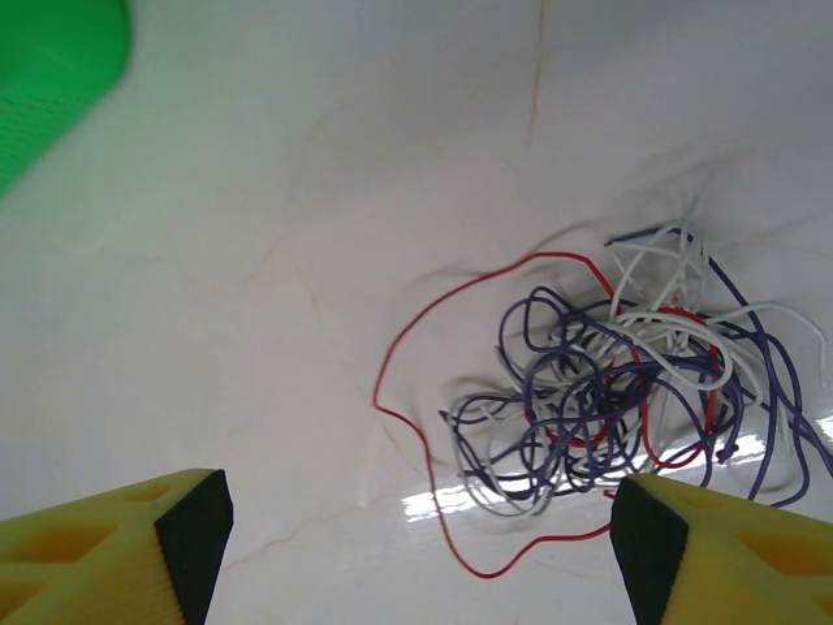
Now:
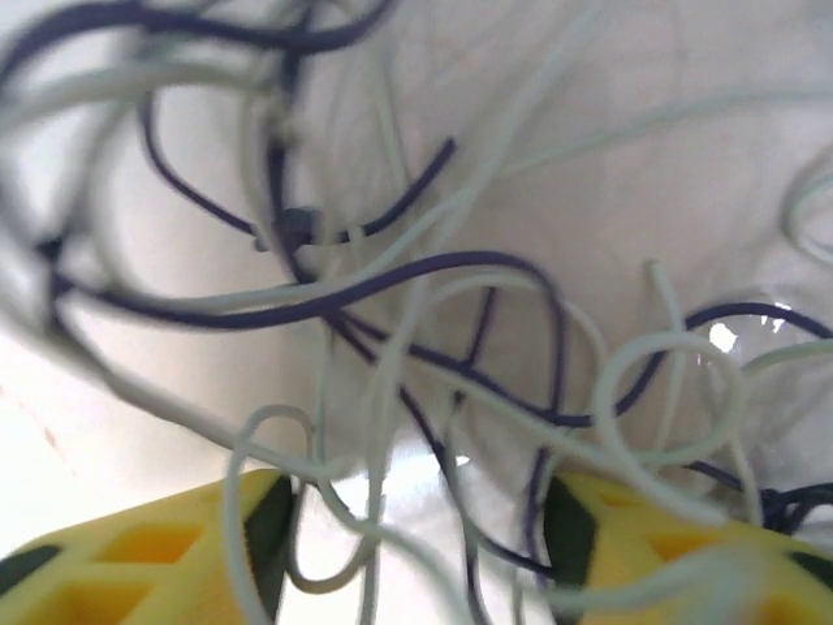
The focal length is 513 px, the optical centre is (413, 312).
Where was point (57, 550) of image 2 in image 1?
on the gripper
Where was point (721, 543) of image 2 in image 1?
on the gripper
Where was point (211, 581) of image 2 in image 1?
on the gripper
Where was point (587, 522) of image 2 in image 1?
on the gripper
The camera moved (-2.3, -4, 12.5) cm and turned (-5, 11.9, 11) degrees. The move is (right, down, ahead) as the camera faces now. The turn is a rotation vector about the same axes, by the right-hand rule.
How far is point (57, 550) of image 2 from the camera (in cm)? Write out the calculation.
Match in image 1: it moves with the camera, so can't triangulate
Depth ≈ 6.4 cm
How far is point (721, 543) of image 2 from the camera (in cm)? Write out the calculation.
Match in image 1: it moves with the camera, so can't triangulate
Depth ≈ 6.7 cm
